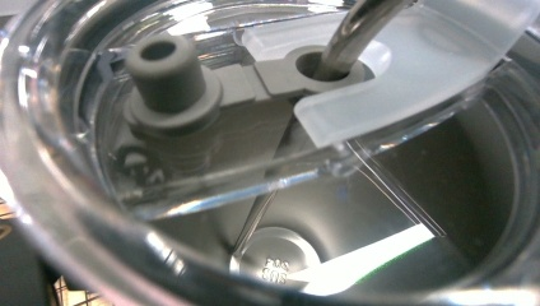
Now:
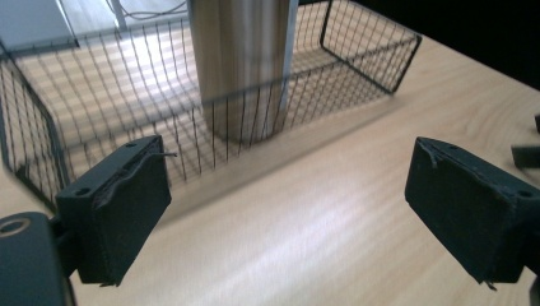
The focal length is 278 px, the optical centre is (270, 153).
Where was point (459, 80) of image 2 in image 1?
out of view
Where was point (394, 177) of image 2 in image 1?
out of view
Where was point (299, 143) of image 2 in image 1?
out of view
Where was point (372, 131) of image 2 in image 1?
out of view
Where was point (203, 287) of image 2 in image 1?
out of view
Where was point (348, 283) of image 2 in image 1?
out of view
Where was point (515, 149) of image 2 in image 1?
out of view
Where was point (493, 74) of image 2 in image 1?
out of view
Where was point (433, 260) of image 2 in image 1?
out of view
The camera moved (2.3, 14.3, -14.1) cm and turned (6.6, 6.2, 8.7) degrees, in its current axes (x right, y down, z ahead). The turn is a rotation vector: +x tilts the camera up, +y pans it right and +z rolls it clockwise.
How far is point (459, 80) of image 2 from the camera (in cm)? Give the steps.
Same point in image 1: out of view, so can't triangulate
Estimated depth ≈ 39.4 cm
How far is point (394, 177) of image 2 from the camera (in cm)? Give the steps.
Same point in image 1: out of view, so can't triangulate
Estimated depth ≈ 26.2 cm
